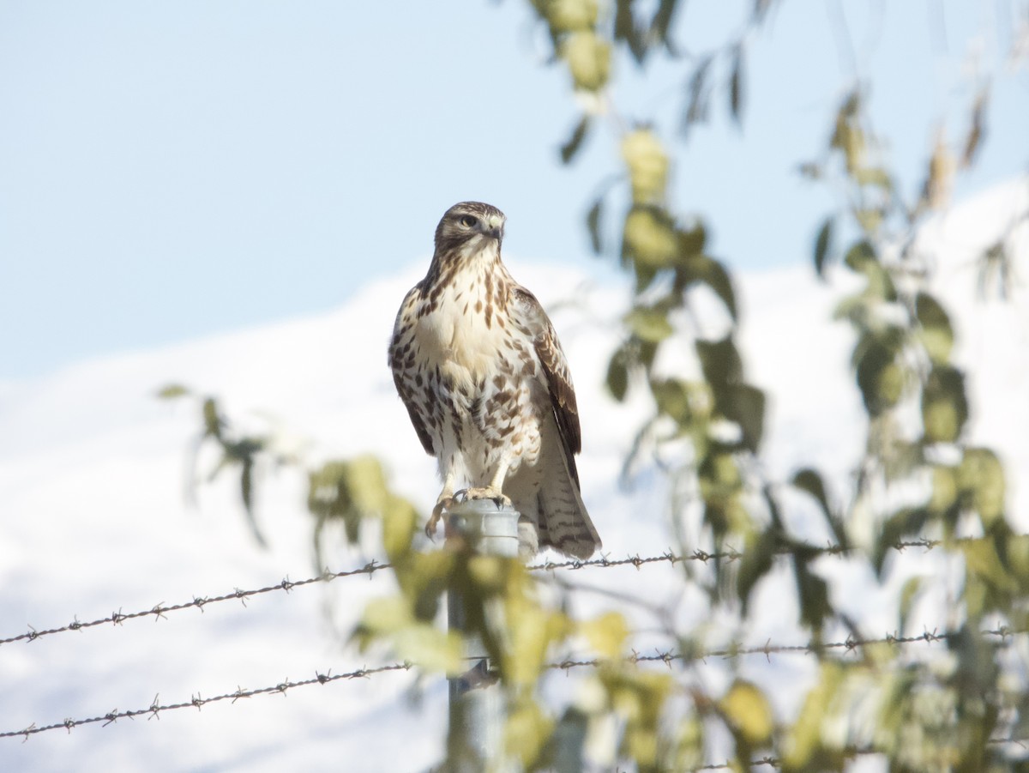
Test: the hawk width greater than 1ft?
no
Any idea how far the hawk at (490, 387) is from the green leaf at (249, 500)?
4.6ft
What distance is the hawk from the camera at?
9.2ft
